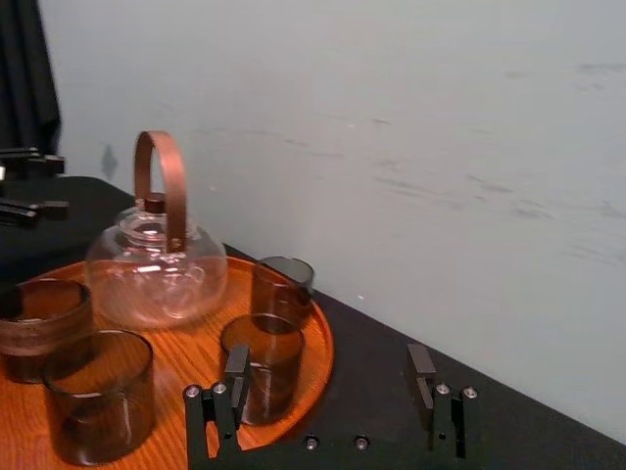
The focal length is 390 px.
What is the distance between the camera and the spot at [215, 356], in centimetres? Approximately 36.1 cm
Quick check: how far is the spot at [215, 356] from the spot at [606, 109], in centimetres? Approximately 38.9 cm
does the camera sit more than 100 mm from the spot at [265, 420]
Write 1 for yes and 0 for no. 1
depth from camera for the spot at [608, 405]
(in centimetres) Approximately 33.2 cm
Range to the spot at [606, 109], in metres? Approximately 0.296 m
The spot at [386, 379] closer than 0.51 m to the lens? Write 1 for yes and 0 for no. 1
